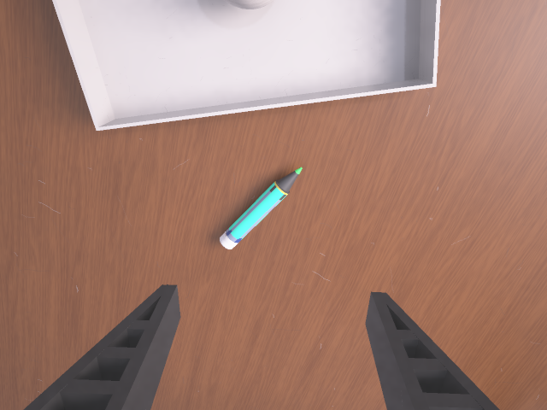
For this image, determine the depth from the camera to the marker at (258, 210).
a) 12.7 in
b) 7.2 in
a)
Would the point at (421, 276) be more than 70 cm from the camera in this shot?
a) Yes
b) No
b)
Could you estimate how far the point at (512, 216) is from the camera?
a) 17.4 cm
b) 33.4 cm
b)
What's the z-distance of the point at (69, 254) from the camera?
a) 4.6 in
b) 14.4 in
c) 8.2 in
b)
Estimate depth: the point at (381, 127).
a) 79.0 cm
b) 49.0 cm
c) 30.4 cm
c)
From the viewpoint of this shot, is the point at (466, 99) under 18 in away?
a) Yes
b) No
a)
